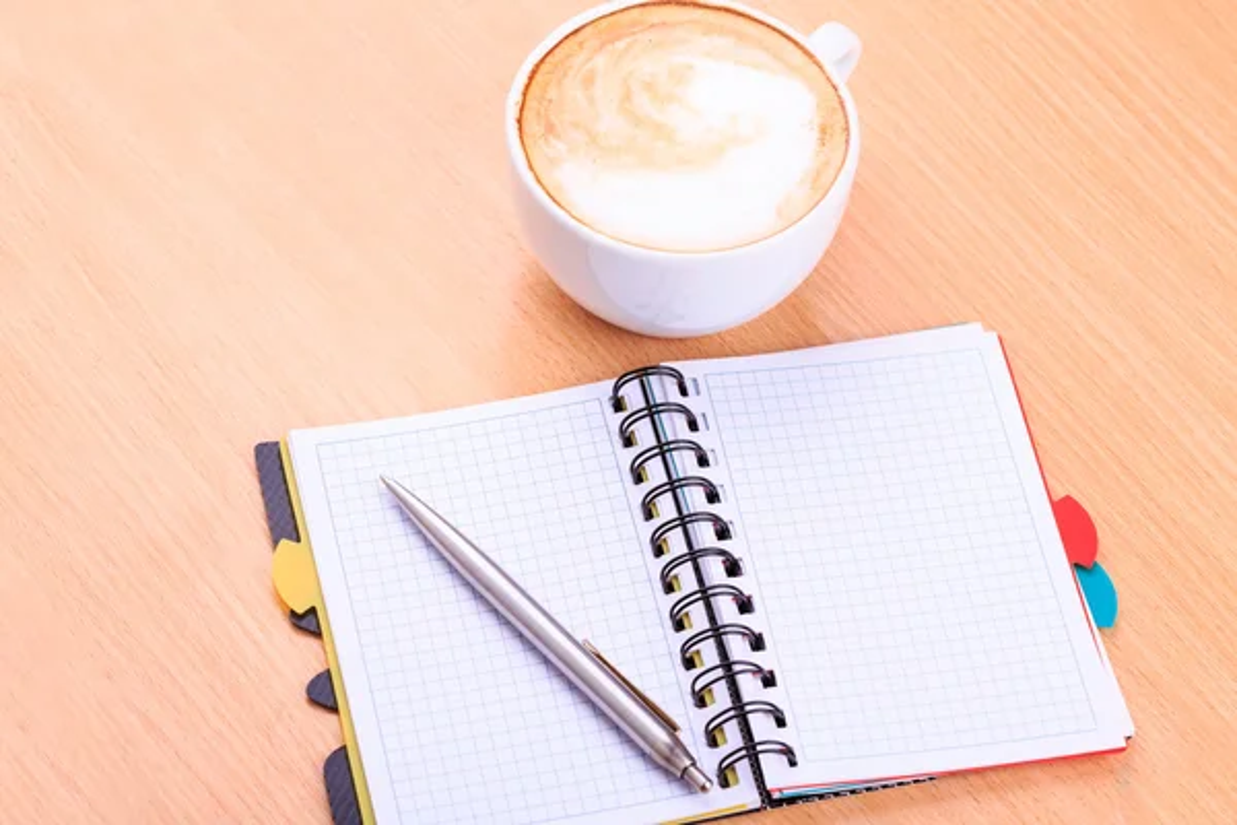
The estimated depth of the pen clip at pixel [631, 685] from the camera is 26.3 in.
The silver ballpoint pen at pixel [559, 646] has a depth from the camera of 26.4 in.
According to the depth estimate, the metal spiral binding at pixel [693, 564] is 27.1 in from the camera.
